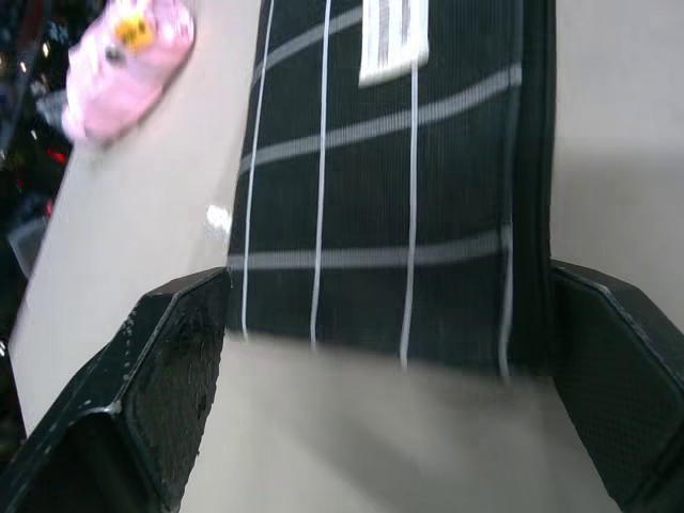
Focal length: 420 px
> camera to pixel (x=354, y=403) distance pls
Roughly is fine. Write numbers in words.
Eleven centimetres.
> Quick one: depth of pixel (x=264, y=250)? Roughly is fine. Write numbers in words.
Fifteen centimetres.
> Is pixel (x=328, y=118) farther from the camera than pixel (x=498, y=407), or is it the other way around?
Pixel (x=328, y=118).
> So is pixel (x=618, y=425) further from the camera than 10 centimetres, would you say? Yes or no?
No.
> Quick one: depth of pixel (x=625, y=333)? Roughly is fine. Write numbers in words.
Six centimetres.
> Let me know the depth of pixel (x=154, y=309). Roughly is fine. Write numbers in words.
Seven centimetres.
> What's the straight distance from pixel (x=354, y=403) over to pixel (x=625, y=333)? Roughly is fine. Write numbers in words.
Seven centimetres.
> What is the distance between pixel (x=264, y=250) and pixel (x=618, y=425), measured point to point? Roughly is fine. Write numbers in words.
Eleven centimetres.
